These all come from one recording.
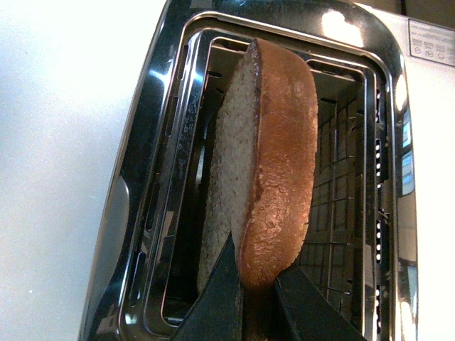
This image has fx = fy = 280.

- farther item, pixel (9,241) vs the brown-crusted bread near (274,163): pixel (9,241)
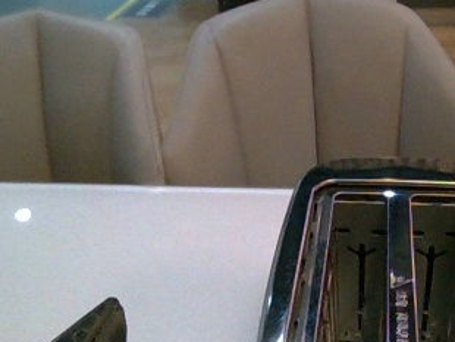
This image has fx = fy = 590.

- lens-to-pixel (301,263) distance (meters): 0.350
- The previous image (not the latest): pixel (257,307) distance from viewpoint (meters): 0.073
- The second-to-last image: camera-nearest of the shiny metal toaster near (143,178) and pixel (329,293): shiny metal toaster near (143,178)
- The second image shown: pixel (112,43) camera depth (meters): 0.890
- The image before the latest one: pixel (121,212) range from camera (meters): 0.122
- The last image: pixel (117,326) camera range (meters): 0.100
